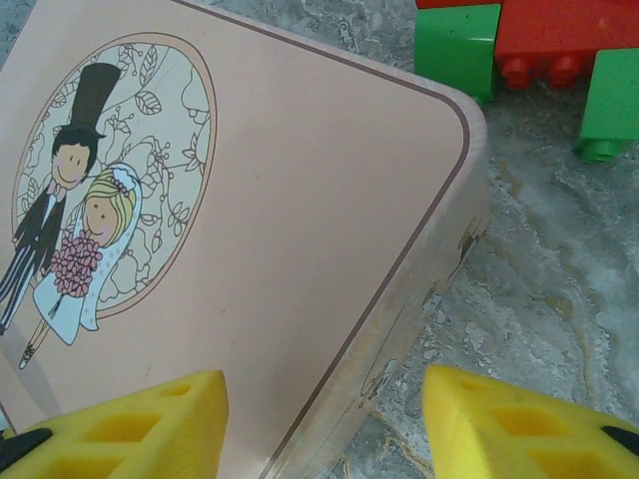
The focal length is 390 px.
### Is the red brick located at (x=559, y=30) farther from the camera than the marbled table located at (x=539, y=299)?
no

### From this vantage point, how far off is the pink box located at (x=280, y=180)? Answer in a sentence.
From where the picture was taken, the pink box located at (x=280, y=180) is about 11.4 centimetres away.

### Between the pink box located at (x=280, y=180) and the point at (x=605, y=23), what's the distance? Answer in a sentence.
The Euclidean distance from the pink box located at (x=280, y=180) to the point at (x=605, y=23) measures 12.0 centimetres.

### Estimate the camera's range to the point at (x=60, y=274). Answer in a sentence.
The z-distance from the camera to the point at (x=60, y=274) is 15.2 centimetres.

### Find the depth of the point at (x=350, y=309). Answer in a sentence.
From the lens, the point at (x=350, y=309) is about 9.8 centimetres away.

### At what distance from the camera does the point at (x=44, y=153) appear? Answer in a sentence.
The point at (x=44, y=153) is at a depth of 17.2 centimetres.

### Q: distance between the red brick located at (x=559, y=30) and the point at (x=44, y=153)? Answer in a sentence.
Taking depth into account, the red brick located at (x=559, y=30) and the point at (x=44, y=153) are 21.3 centimetres apart.

